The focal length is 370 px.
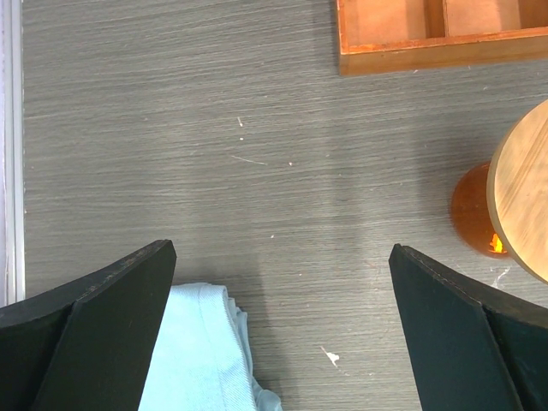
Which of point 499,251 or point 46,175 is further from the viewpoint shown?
point 46,175

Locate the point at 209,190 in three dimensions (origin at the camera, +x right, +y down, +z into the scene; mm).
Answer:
(-65, -15, 375)

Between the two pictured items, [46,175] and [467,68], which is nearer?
[467,68]

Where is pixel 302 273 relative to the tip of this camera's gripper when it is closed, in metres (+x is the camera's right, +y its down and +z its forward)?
(0.025, 0.047, 0.206)

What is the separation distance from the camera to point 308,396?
347 mm

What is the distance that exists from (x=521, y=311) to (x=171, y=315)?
0.280m

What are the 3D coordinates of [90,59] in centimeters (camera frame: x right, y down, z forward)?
(-19.9, -15.8, 40.5)

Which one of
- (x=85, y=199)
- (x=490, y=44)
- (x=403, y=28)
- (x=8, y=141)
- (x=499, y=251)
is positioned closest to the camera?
(x=490, y=44)

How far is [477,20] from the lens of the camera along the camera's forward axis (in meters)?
0.341

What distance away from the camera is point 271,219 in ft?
1.190

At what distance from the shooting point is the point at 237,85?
1.237 ft

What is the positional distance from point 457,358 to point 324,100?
1.007 feet

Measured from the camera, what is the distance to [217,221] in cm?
37.1

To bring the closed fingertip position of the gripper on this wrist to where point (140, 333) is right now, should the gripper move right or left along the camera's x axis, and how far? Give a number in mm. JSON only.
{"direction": "left", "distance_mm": 44}

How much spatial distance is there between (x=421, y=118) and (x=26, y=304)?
344 millimetres

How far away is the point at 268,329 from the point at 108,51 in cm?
33.6

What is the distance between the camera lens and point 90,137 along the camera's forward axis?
0.399 m

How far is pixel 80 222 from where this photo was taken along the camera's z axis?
394mm

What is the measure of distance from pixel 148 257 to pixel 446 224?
29.3 centimetres

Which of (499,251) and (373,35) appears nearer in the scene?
(499,251)

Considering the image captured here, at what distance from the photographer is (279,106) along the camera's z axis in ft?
1.210

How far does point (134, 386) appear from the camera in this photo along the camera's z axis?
11.3 centimetres

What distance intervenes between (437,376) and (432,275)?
28mm

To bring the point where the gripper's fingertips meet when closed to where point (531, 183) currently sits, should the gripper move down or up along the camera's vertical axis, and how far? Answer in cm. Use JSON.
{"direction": "up", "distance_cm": 3.1}

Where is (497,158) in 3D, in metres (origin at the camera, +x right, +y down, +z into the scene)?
(0.128, -0.027, 0.207)

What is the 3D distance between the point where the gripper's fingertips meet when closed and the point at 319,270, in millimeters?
212

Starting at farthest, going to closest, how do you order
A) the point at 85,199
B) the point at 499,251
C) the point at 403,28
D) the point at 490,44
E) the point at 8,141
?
the point at 8,141
the point at 85,199
the point at 403,28
the point at 499,251
the point at 490,44
